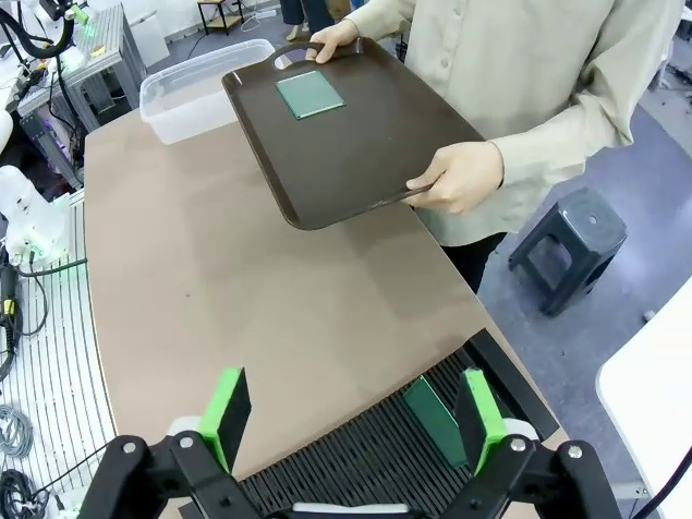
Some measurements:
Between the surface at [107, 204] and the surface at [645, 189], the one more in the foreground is the surface at [107, 204].
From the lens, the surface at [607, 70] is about 38.5 centimeters away.
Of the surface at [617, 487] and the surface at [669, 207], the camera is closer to the surface at [617, 487].
